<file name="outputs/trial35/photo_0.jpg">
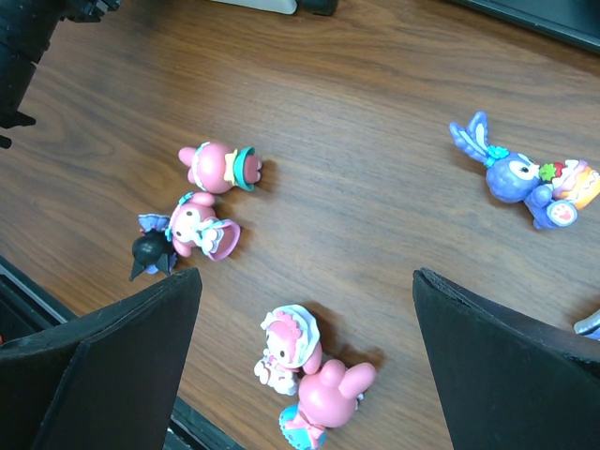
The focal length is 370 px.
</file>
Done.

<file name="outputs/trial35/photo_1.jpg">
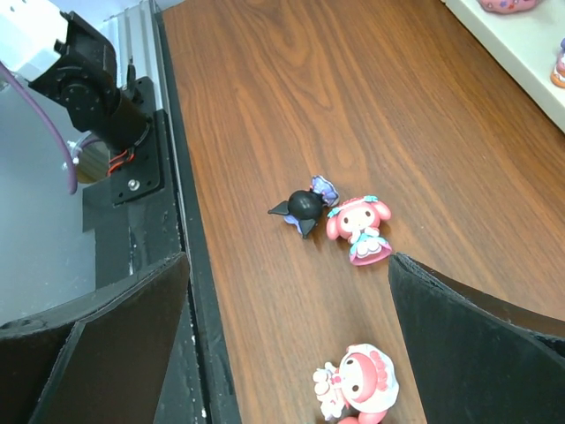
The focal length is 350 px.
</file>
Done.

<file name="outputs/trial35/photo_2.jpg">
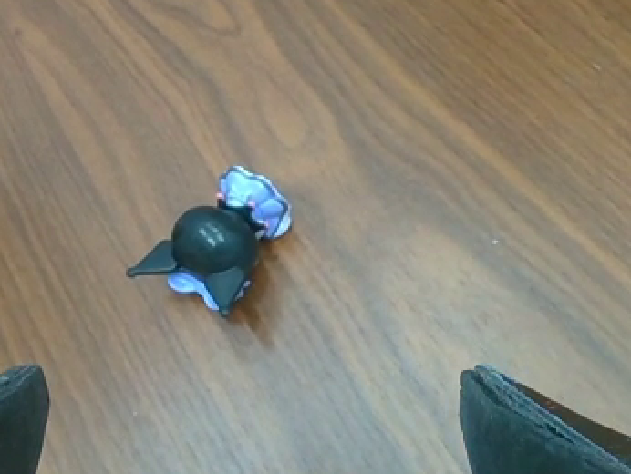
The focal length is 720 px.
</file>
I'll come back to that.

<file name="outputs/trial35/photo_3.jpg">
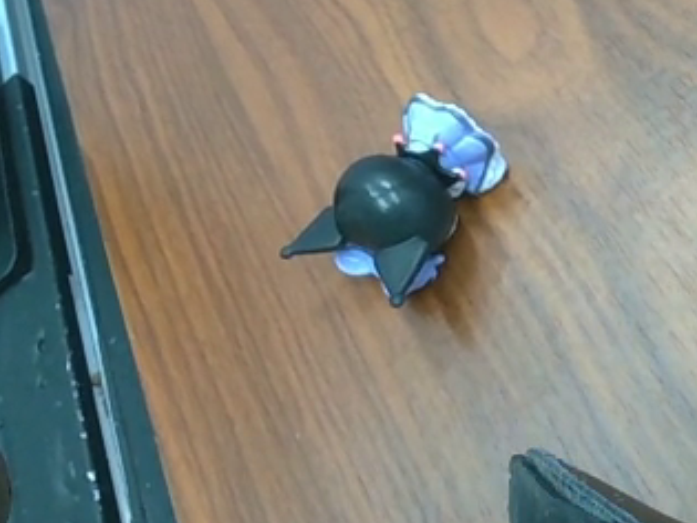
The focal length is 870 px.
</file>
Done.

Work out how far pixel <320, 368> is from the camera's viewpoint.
About 0.276 metres.
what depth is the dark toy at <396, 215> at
About 0.249 metres.
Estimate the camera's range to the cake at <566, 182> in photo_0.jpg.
About 0.210 metres.
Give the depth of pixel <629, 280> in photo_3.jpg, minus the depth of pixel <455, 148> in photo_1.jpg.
-0.104 metres.
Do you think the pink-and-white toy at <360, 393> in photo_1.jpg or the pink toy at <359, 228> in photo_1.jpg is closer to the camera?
The pink-and-white toy.
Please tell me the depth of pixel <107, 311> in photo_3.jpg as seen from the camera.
About 0.345 metres.
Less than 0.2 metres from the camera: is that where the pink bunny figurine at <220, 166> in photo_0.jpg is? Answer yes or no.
No.
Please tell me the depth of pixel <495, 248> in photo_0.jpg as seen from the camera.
About 0.256 metres.
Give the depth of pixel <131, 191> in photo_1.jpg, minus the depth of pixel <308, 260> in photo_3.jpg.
0.127 metres.
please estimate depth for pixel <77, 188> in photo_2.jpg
About 0.343 metres.
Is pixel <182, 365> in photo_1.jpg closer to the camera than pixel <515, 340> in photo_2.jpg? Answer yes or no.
No.
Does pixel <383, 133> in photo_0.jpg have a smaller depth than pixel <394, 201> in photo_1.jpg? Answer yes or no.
Yes.
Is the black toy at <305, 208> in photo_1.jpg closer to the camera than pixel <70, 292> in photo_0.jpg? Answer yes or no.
Yes.
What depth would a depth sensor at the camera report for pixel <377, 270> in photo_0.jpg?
About 0.285 metres.
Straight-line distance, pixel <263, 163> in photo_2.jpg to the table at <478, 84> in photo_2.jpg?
About 0.100 metres.
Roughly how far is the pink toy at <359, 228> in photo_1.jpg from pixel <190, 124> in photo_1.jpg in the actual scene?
About 0.279 metres.
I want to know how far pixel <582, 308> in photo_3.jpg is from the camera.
About 0.240 metres.
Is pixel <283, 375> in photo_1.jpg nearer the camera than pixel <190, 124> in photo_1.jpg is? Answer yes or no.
Yes.
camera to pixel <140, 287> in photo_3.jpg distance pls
About 0.336 metres.
